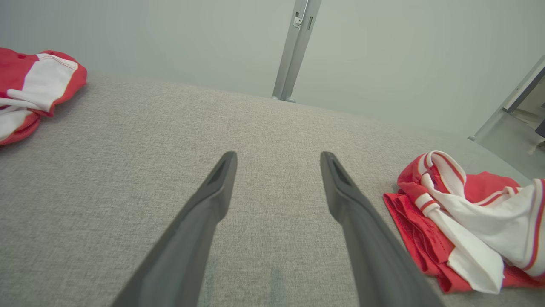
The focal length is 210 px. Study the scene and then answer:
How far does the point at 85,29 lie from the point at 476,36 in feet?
4.036

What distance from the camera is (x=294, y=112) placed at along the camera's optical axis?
373 millimetres

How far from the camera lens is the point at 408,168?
23.7 centimetres

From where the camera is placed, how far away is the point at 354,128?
369mm

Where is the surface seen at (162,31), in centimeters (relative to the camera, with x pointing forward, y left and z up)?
(56.9, 30.8, 32.1)

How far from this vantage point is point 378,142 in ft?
1.132

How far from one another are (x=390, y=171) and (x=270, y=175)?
0.572ft

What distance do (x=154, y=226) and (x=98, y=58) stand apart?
2.234 feet

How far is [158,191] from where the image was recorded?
0.178 meters

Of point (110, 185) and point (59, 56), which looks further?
point (59, 56)

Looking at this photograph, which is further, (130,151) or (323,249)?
(130,151)

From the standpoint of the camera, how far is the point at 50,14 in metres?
0.505

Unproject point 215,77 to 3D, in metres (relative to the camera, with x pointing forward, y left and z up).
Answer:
(0.664, 0.183, 0.222)

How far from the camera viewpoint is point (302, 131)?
1.028ft

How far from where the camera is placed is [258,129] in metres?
0.287

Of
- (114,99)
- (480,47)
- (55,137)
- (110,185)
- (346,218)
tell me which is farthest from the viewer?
(480,47)

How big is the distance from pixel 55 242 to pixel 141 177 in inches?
2.79

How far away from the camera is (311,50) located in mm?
660

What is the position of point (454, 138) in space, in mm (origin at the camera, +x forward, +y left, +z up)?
(483, -437, 18)

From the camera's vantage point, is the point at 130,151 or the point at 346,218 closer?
the point at 346,218

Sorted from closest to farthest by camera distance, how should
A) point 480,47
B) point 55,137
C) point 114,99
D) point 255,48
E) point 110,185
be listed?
point 110,185, point 55,137, point 114,99, point 255,48, point 480,47

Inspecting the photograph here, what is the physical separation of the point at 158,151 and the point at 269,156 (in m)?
0.120

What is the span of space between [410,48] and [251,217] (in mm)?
801
